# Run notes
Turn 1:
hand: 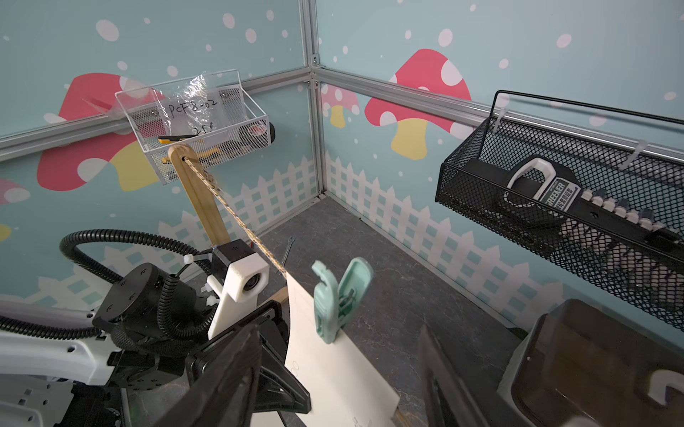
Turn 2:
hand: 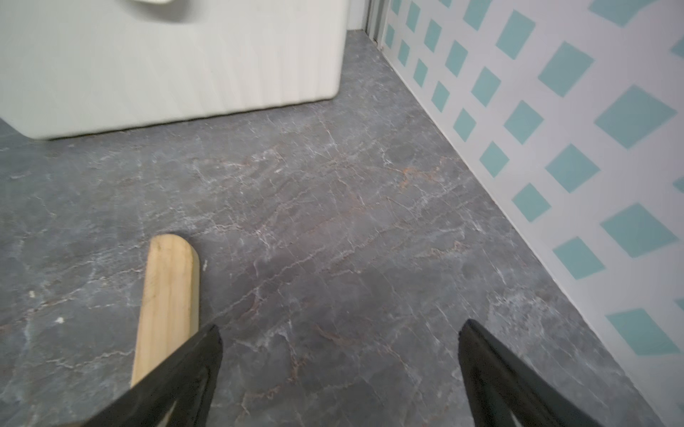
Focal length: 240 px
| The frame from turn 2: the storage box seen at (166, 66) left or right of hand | left |
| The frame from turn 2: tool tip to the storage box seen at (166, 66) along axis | 17.5 cm |
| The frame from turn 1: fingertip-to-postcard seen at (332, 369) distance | 9.0 cm |
